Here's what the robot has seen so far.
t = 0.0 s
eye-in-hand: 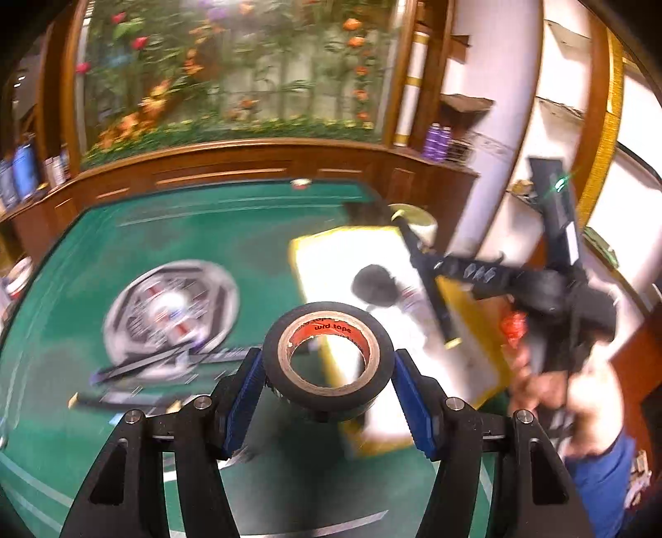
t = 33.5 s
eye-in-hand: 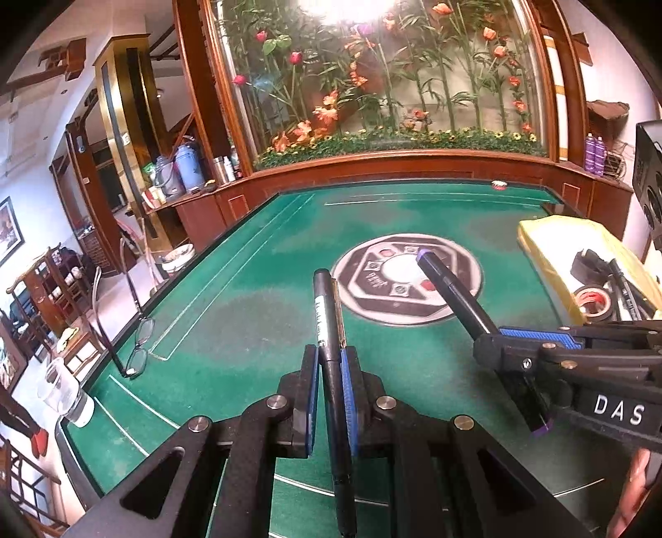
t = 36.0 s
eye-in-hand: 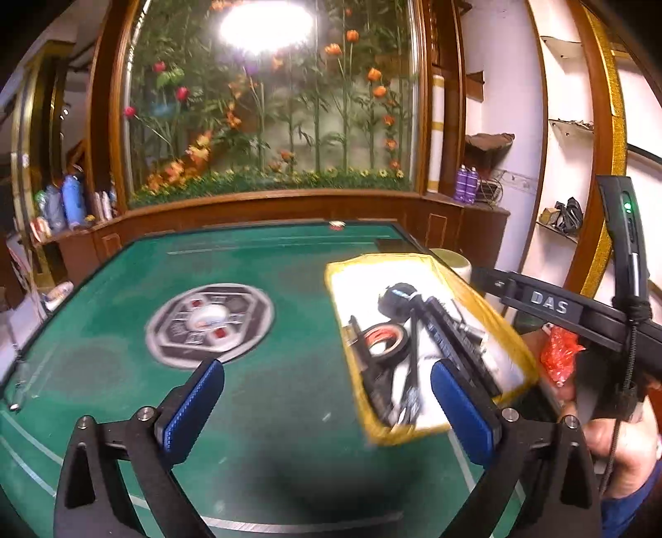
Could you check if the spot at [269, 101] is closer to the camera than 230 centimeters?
yes
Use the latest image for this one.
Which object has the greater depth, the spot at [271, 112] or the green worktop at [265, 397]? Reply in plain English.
The spot at [271, 112] is the more distant one.
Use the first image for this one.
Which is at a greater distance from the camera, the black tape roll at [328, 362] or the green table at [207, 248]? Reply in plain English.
Looks like the green table.
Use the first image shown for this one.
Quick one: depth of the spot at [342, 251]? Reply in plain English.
Around 35.8 centimeters.
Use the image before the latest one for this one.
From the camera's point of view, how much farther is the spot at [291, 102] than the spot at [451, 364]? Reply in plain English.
Roughly 95.0 centimeters farther from the camera.
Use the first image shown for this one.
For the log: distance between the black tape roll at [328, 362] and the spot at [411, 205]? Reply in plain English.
I'd say 137.6 centimeters.
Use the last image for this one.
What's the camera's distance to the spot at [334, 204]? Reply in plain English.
Estimated at 131.0 centimeters.
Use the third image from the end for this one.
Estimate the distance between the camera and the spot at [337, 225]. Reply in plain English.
About 47.3 centimeters.
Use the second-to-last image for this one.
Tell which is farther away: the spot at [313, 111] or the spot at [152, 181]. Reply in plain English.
The spot at [152, 181] lies farther out.
